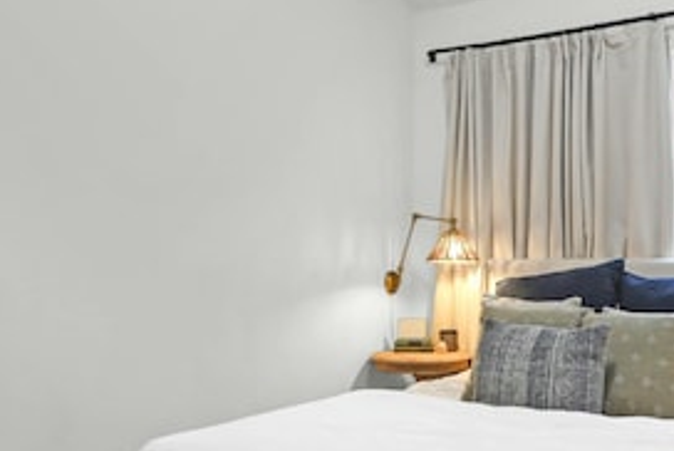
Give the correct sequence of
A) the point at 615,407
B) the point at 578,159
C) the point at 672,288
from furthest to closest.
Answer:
the point at 578,159 → the point at 672,288 → the point at 615,407

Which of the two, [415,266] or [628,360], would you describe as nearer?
[628,360]

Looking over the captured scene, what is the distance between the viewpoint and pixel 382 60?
425cm

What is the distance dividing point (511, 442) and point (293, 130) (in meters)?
2.01

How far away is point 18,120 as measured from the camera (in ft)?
8.44

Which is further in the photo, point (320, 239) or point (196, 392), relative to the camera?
point (320, 239)

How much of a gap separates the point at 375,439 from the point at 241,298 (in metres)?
1.39

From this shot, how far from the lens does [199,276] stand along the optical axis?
3.15 m

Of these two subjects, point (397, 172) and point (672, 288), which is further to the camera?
point (397, 172)

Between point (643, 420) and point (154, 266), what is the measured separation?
172cm

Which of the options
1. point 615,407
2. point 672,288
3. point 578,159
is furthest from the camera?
point 578,159

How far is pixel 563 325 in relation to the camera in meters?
2.76

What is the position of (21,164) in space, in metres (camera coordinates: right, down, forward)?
(-0.93, -0.18, 2.58)

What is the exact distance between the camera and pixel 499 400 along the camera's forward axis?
8.50 feet

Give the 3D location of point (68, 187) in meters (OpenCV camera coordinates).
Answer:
(-0.84, -0.12, 2.70)

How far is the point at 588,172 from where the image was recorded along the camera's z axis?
3.76 metres

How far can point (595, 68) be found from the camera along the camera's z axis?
12.4ft

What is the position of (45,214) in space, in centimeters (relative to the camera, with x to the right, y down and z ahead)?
(-89, -3, 264)

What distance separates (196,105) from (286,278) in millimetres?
841

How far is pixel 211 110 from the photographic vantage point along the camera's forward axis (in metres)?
3.24

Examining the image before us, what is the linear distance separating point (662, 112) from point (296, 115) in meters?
1.64

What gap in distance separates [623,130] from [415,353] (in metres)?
1.44

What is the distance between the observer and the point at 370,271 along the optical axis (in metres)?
4.13
